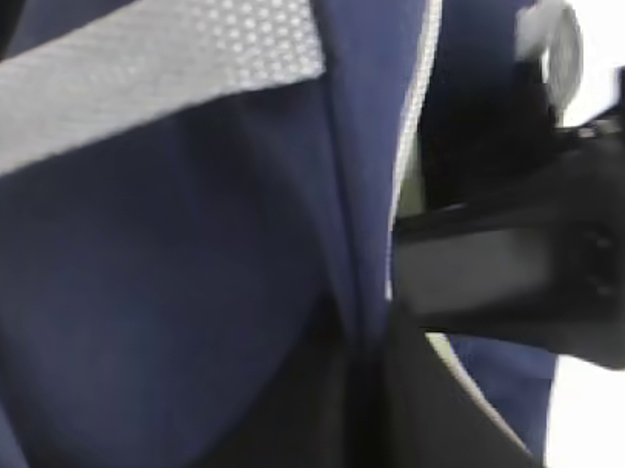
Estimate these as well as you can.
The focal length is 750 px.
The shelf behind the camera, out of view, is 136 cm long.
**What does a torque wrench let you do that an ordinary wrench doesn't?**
It lets you tighten a bolt or nut to a specific, measured torque.

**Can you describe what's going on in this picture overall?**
This is a blurry close-up of dark navy material with a pale grey textured band across the upper left and a light trim running down a seam. Black gripper-like parts show on the right, and there are bright white areas at the right edge.

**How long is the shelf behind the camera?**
136 cm

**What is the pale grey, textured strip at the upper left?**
It looks like a woven strap or band lying across the navy material.

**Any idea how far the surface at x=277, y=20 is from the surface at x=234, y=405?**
7.0 centimetres.

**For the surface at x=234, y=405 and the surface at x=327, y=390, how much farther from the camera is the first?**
4.7 centimetres.

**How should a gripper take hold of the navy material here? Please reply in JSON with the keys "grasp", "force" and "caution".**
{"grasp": "pinch a fold or raised edge of the material", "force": "gentle but firm enough not to slip", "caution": "soft material can shift or bunch up, so lift slowly"}

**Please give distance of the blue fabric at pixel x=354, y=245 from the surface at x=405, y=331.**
1.4 centimetres.

